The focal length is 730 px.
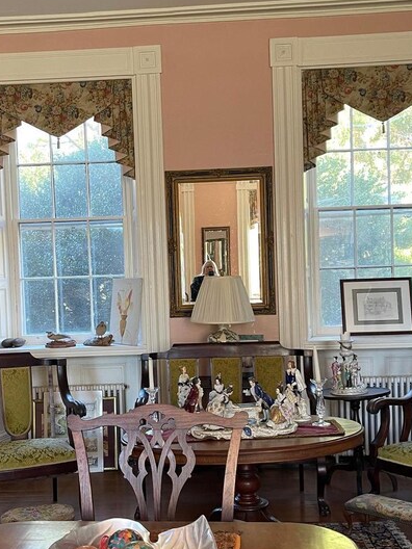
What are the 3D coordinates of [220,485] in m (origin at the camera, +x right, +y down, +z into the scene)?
(0.10, 1.47, 5.06)

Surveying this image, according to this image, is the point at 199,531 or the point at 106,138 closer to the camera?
the point at 199,531

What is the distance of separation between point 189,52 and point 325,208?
1548 millimetres

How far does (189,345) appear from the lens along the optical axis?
5251 millimetres

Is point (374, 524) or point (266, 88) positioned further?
point (266, 88)

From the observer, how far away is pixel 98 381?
554 centimetres

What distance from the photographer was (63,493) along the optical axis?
4992 millimetres

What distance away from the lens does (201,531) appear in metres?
1.68

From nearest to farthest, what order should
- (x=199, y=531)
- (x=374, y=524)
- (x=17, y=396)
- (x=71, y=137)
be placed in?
(x=199, y=531), (x=374, y=524), (x=17, y=396), (x=71, y=137)

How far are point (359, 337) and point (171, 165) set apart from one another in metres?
1.90

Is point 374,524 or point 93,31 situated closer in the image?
point 374,524

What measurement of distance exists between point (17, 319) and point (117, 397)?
1.03 m

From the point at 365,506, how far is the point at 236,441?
187cm

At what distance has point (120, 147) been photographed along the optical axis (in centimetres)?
543

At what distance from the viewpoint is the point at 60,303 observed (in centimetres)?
575

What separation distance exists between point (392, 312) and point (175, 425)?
354 centimetres

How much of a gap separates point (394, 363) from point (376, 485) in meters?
1.40

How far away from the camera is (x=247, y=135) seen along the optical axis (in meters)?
5.42

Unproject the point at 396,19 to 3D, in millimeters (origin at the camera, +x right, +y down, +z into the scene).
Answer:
(1381, -1849, 5419)

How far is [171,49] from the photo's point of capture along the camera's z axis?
17.8 feet

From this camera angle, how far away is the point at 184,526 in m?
1.77

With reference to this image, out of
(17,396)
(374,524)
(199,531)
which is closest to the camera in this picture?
(199,531)

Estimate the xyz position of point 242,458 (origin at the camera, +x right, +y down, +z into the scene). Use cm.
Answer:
(18, 89, 350)
